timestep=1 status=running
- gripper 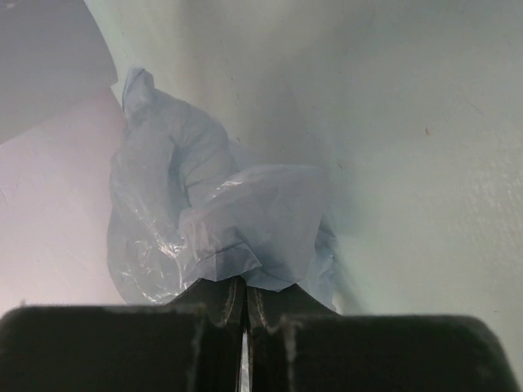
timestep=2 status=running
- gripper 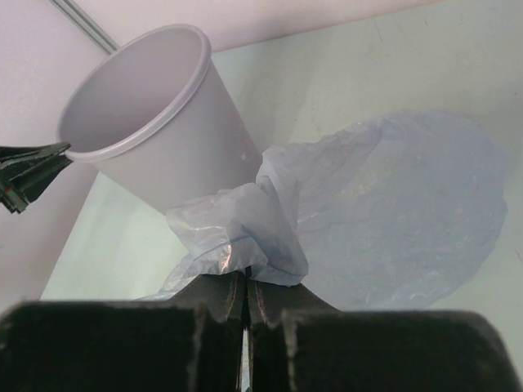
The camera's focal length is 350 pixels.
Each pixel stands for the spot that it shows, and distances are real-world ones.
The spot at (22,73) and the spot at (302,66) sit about 65.1 centimeters from each other.
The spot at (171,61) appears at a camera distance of 54.2 centimeters.
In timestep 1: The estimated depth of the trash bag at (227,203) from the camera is 11.7 centimeters.
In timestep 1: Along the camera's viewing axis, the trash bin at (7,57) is 55.0 centimeters out.
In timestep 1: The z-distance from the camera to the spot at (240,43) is 25.7 centimeters.
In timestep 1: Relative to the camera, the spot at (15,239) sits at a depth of 79.9 centimeters.
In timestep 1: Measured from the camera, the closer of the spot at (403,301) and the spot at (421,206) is the spot at (421,206).
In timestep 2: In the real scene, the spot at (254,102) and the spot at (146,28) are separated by 39.4 centimeters, point to point.
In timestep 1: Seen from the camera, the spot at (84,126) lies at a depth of 86.4 centimeters.
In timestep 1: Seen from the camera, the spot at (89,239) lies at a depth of 87.0 centimeters.
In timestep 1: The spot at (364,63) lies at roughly 17.5 centimeters from the camera.
